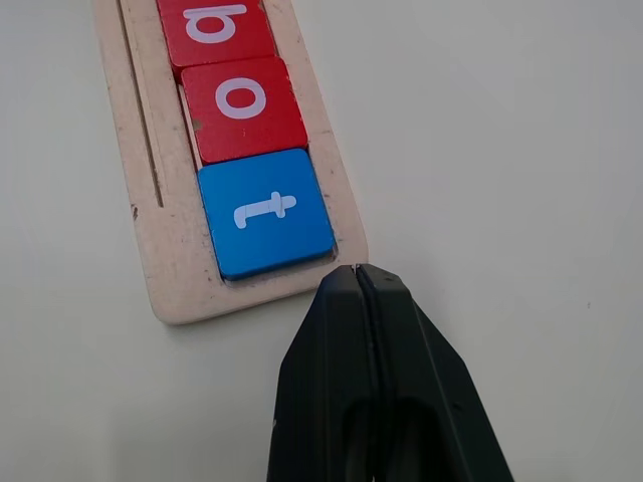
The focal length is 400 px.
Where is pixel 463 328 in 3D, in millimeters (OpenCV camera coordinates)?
(45, 26, 120)

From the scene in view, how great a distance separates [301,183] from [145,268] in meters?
0.047

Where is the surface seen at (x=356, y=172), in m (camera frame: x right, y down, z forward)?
(0.012, -0.022, 0.124)

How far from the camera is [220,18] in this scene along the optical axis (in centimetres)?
12.1

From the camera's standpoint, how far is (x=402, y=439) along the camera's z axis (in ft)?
0.199

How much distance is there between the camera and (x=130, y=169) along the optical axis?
10.8 cm

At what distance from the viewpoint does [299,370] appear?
2.58 inches

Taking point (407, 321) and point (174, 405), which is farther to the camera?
point (174, 405)

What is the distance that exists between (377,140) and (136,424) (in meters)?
0.107

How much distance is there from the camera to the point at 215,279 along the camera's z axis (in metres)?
0.103

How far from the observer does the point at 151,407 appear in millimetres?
103

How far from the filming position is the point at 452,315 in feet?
0.394

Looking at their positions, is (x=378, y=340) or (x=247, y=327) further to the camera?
(x=247, y=327)

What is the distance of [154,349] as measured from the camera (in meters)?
0.104

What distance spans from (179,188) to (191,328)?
38 millimetres

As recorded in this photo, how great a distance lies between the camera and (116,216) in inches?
4.34

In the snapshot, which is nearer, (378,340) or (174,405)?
(378,340)

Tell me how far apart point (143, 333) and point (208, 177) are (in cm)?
4.5

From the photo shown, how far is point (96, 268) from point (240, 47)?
77mm

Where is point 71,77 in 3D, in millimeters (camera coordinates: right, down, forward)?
(-75, -50, 119)

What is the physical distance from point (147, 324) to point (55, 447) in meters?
0.037
